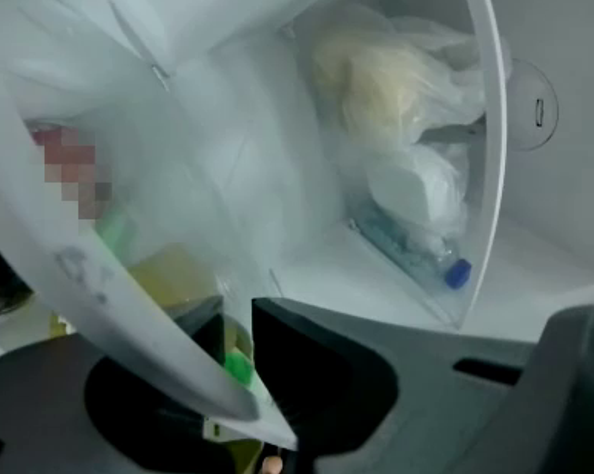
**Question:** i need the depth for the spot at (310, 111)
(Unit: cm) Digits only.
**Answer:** 35.5

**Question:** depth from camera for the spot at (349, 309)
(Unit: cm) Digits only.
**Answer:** 37.7

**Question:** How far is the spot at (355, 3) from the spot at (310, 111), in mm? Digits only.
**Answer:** 178

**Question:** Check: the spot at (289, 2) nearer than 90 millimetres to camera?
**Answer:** No.

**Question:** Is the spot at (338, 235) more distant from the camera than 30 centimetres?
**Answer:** Yes.

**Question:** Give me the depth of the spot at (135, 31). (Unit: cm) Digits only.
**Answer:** 8.5

